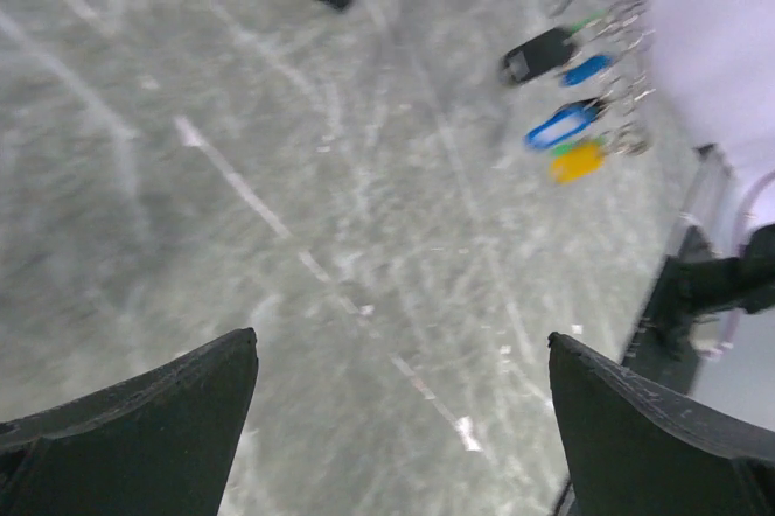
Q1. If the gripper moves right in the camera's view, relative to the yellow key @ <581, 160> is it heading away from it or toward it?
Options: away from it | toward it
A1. toward it

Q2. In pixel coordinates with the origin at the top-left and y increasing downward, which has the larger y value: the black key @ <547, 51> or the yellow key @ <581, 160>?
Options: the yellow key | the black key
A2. the yellow key

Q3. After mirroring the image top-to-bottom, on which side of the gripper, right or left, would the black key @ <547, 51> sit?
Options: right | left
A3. right

